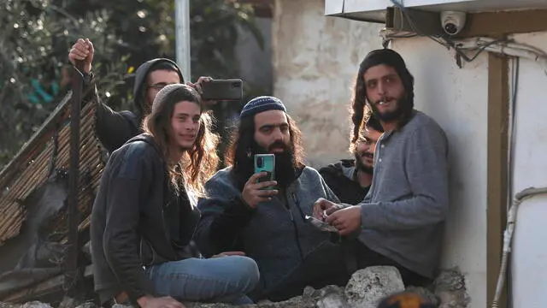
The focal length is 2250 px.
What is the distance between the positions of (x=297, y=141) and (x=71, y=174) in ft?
4.01

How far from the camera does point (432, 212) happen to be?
9.83 metres

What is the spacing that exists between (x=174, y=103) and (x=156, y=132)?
18 cm

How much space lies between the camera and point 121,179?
962cm

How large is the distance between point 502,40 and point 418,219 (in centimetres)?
87

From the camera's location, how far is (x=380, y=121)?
34.0 ft

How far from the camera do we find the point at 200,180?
10766mm

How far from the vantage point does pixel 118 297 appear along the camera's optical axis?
33.2 ft

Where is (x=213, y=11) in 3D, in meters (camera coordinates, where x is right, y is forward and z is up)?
(-0.66, 24.66, 1.56)

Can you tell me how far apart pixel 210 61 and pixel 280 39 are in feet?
6.99

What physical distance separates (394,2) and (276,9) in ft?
41.4

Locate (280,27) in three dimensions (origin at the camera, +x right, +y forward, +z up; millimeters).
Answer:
(73, 22703, 1273)

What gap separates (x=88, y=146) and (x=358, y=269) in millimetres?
1693

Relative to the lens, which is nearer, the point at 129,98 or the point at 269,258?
the point at 269,258

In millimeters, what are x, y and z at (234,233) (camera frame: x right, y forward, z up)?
(-189, 10906, -383)

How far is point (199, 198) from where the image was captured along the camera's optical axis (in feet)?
36.0

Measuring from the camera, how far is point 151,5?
76.9 feet

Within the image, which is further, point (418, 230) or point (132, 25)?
point (132, 25)

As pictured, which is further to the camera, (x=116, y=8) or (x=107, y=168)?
(x=116, y=8)

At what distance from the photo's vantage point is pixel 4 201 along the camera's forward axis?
11.4m

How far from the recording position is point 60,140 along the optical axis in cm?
1127
